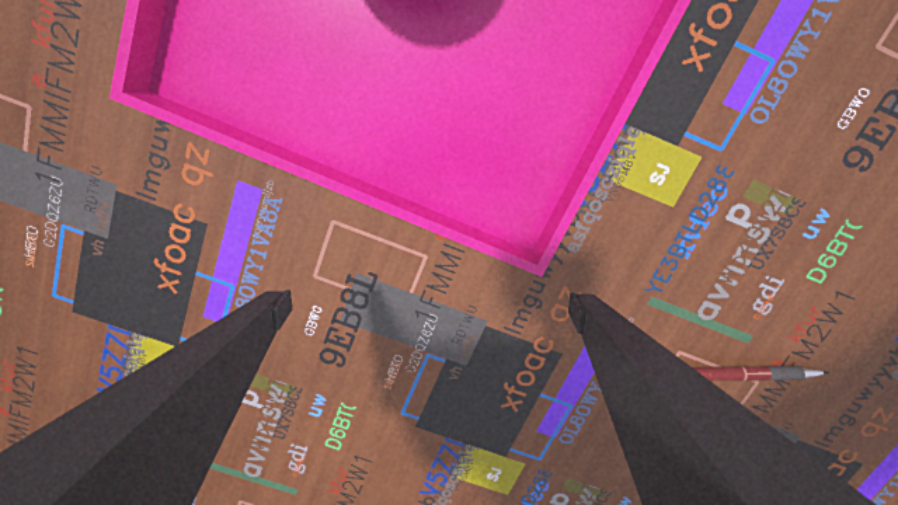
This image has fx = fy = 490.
Tell me the sideways offset of the pen located at <758, 373> relative to the end effector.
Right 17.2 cm
To get the tool pointing straight at pixel <424, 486>, which way do I go and by how much?
Left 0.9 cm, down 17.0 cm
How far am I from pixel <340, 80>, measured at the fingertips?
11.7 cm
Estimate how much forward motion is left before the fingertips draw level with the pen located at <758, 373>.
7.8 cm
Pixel <511, 313> within 8.2 cm of the fingers' ends?
No
